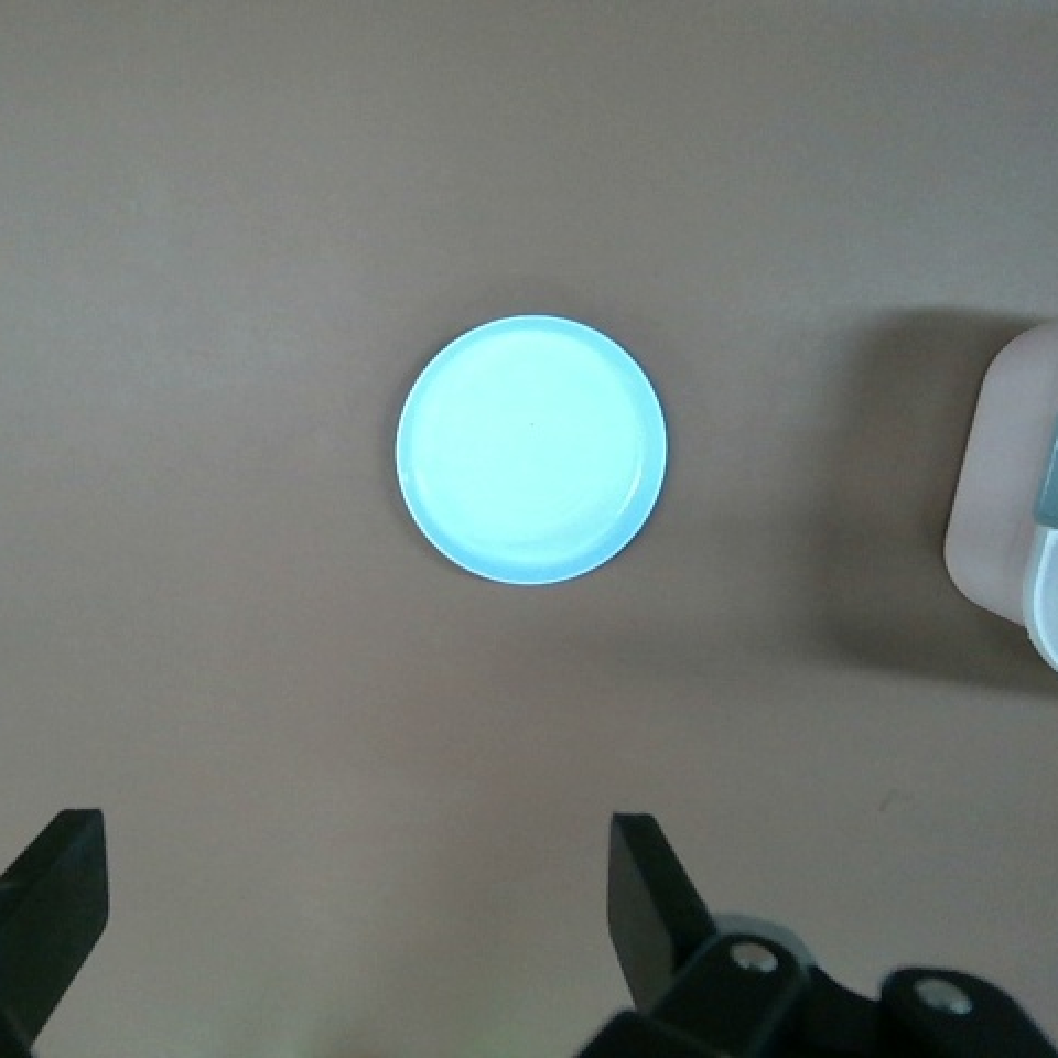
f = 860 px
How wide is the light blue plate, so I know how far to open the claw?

around 19 centimeters

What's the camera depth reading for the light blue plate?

around 60 centimeters

